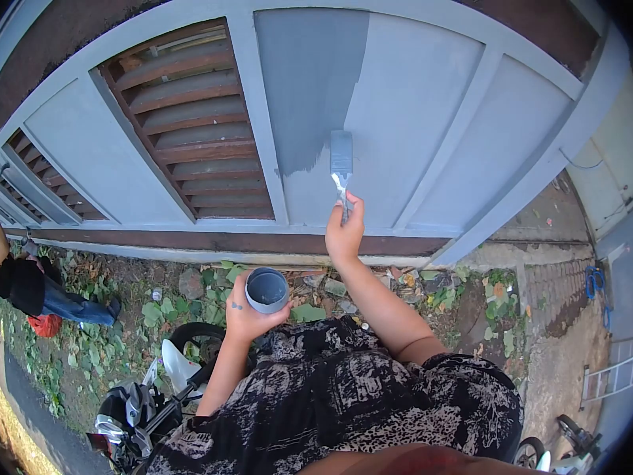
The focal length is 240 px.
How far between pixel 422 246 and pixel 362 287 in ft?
2.992

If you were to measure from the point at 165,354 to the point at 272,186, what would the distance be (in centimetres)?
89.3

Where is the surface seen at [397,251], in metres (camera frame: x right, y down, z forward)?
(0.447, 0.076, 1.283)

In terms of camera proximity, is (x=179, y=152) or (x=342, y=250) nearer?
(x=342, y=250)

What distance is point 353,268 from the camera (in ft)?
1.478

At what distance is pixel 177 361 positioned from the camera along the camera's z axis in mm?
821

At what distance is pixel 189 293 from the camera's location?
140.5 centimetres

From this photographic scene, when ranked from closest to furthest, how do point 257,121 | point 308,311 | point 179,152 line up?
point 257,121 → point 179,152 → point 308,311

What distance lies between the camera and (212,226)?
1009 mm

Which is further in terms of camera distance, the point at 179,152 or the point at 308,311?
the point at 308,311

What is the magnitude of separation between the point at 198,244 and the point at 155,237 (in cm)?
28.4

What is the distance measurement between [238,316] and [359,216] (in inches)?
11.43

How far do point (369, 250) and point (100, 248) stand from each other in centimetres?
208.5

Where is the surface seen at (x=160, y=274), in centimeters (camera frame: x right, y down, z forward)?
(-112.0, 27.2, 147.4)

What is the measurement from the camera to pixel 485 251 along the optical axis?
1.561m

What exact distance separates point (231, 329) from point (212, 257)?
1076mm

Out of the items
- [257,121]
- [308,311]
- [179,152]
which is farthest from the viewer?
[308,311]

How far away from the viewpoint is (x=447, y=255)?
1.219 metres

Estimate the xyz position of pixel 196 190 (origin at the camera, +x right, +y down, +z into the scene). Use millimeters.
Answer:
(-449, -178, 825)

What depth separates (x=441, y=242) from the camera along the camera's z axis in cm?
114.9

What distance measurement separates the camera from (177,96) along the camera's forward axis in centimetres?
44.7

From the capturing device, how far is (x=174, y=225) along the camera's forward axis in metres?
0.994
